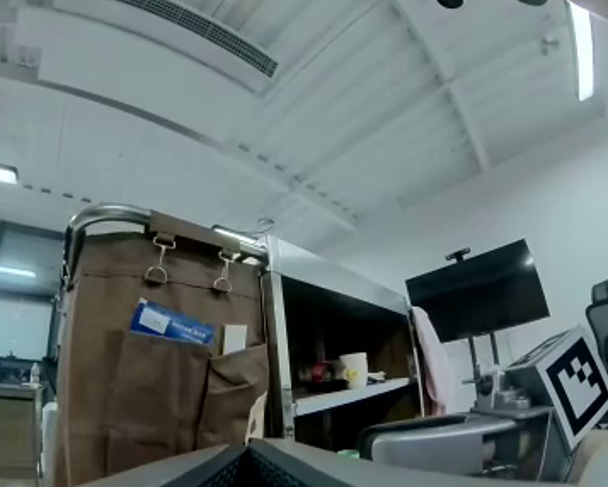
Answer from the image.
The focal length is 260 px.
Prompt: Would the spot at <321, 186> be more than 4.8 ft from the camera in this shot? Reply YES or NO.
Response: YES

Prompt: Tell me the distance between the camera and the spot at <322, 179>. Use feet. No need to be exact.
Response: Relative to the camera, the spot at <322, 179> sits at a depth of 11 ft.

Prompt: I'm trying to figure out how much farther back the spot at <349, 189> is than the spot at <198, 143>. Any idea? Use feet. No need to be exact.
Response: The spot at <349, 189> is more remote from the camera than the spot at <198, 143> by 4 ft.

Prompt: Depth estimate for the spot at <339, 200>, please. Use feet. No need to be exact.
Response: The camera sees the spot at <339, 200> at a depth of 12 ft.

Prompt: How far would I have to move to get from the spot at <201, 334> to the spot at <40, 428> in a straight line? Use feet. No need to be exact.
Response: Between the spot at <201, 334> and the spot at <40, 428>, the distance is 6 ft.

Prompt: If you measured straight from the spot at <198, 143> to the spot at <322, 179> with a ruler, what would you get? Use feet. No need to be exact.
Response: Measured in 3D, the distance from the spot at <198, 143> to the spot at <322, 179> is 5 ft.

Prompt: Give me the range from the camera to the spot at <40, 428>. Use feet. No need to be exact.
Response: In this image, the depth of the spot at <40, 428> is roughly 3 ft.

